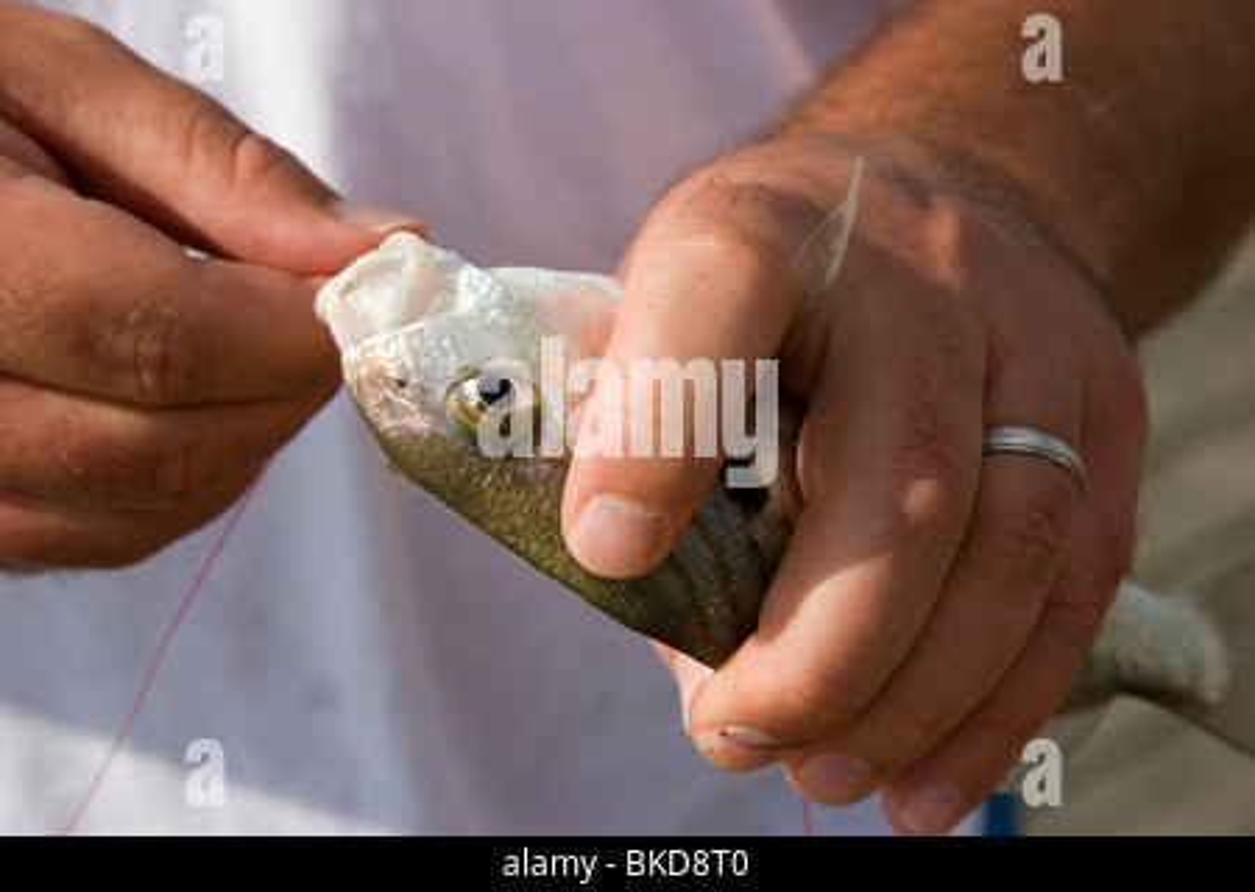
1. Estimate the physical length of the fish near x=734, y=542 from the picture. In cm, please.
18.3
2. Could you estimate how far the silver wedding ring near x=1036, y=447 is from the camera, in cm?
40.2
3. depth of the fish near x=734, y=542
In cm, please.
39.2
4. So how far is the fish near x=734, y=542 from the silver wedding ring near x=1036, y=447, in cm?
6.0
